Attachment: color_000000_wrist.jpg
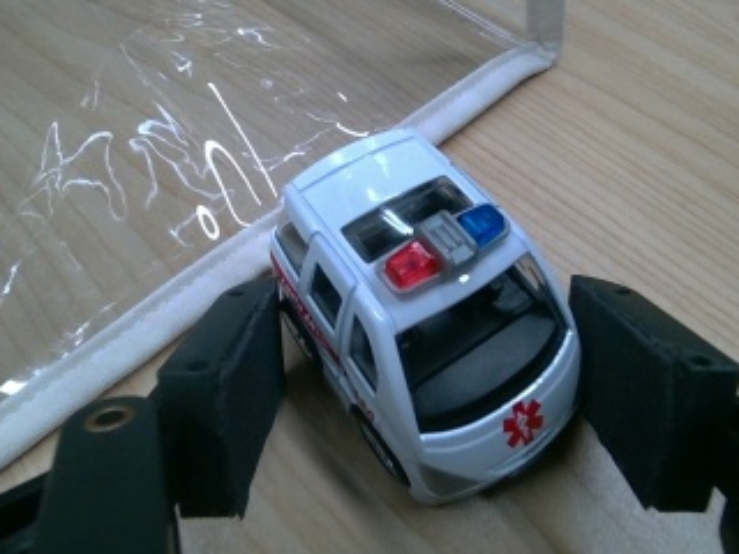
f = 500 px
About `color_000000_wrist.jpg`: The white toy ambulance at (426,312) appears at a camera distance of 0.072m.
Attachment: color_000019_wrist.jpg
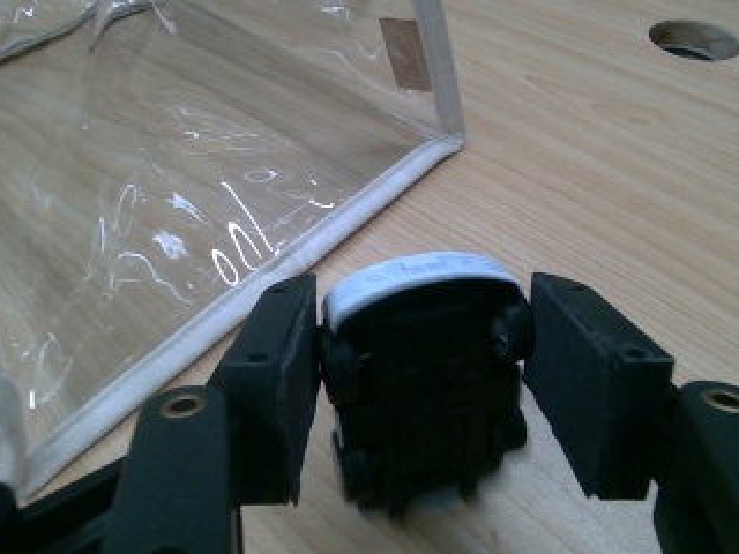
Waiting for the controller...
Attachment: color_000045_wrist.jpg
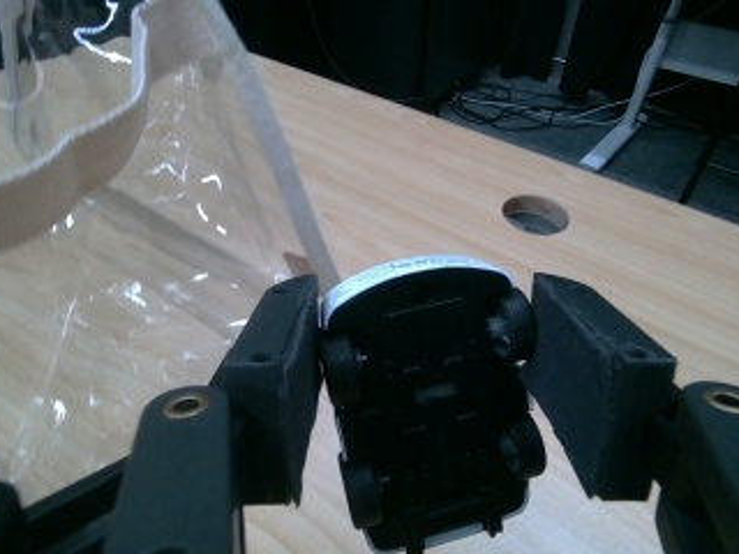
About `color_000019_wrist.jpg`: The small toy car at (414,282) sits 0.091m from the camera.
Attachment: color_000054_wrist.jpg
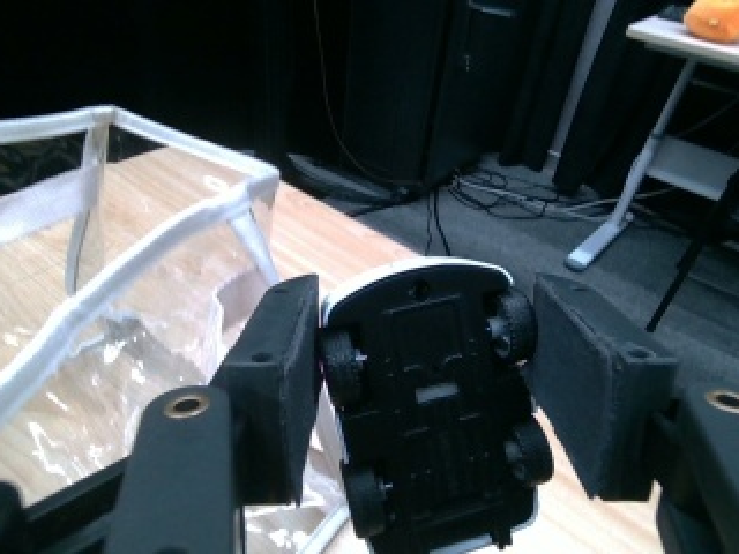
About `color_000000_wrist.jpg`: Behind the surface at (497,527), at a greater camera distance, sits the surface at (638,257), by 0.029m.
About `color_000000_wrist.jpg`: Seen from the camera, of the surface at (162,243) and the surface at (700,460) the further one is the surface at (162,243).
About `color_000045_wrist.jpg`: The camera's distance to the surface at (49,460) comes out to 0.232m.
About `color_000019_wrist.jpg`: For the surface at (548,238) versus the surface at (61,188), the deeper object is the surface at (61,188).
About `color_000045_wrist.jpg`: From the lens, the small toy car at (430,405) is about 0.094m away.
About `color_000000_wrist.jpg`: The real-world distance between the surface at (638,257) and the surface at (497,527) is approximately 0.072m.
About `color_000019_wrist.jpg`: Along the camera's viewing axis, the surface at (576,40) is 0.281m out.
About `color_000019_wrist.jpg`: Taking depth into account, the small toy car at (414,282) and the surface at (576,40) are 0.258m apart.
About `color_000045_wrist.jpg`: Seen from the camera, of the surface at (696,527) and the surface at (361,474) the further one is the surface at (361,474).
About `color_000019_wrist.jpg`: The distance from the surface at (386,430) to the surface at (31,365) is 0.131m.
